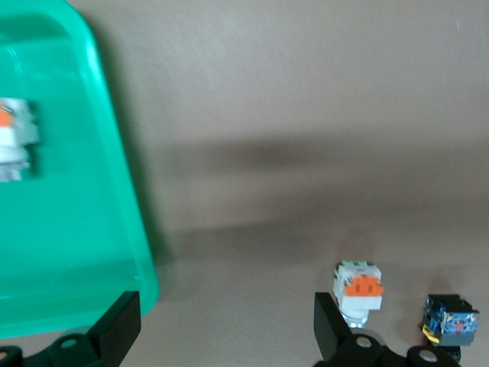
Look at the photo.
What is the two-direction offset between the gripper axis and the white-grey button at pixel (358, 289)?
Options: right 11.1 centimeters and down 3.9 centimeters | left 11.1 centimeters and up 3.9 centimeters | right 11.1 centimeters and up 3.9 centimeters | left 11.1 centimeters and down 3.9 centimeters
right 11.1 centimeters and down 3.9 centimeters
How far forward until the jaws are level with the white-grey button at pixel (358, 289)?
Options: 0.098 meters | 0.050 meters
0.098 meters
